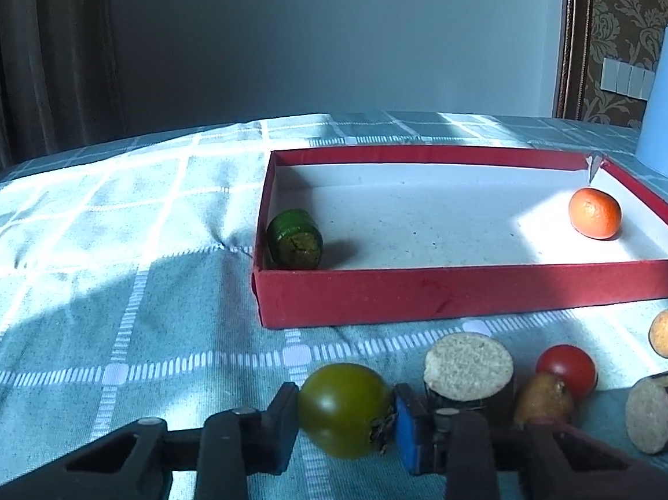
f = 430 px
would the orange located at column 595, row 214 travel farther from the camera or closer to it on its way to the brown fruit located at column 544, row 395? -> Closer.
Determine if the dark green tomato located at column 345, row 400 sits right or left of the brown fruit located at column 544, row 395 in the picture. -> Left.
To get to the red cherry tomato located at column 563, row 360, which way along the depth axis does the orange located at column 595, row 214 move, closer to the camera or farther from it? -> Closer.
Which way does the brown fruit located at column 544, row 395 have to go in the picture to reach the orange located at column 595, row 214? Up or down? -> Up.
